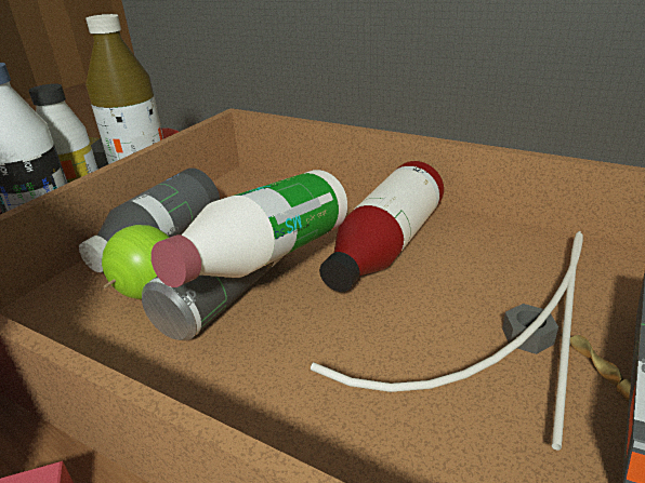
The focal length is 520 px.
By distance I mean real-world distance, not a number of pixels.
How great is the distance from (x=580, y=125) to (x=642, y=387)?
0.529m

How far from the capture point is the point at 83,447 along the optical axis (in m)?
0.323

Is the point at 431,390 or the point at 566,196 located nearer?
the point at 431,390

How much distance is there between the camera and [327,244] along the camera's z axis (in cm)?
50.6

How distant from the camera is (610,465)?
291 millimetres

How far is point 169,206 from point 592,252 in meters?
0.396

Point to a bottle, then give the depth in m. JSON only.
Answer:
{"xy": [120, 92], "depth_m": 0.522}

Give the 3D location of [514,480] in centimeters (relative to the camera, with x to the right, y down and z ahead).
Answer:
(10.7, 13.3, 28.6)

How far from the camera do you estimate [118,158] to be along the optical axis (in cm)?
55.8

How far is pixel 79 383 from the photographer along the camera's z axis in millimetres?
278

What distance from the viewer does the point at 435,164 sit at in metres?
0.540

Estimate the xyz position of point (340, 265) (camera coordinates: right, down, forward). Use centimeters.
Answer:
(1.4, 1.9, 40.3)

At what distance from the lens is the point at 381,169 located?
57.6 cm

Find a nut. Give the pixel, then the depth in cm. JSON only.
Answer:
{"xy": [525, 318], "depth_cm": 38.6}

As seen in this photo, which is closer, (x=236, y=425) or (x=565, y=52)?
(x=236, y=425)

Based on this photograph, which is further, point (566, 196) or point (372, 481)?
point (566, 196)

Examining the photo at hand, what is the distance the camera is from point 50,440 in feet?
1.078

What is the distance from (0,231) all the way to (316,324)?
0.272m

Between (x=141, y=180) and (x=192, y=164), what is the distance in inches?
3.00
